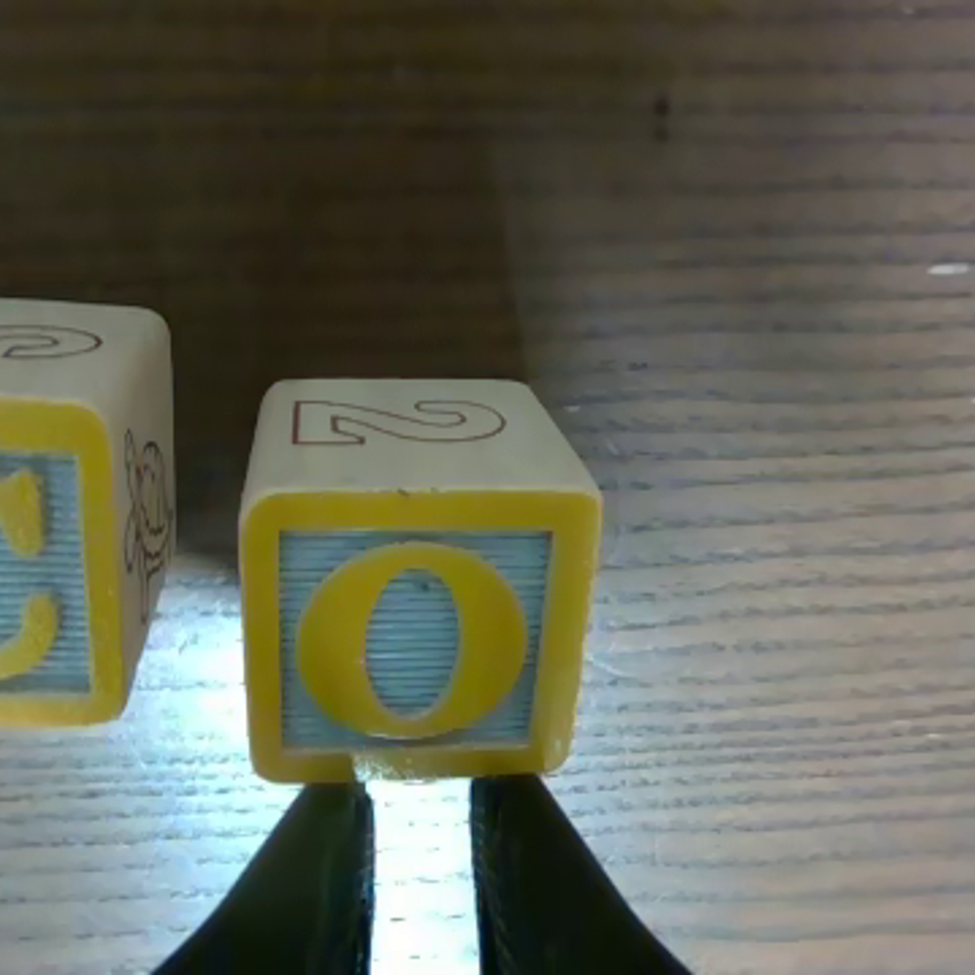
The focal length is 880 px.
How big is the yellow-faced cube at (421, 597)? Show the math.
Physical size ≈ 4.0 cm
Endpoints: (421, 380), (421, 775)
Size in pixels = 775 − 380 = 395 px
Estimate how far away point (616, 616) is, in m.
0.113
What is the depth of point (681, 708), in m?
0.120
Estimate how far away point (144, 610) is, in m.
0.081
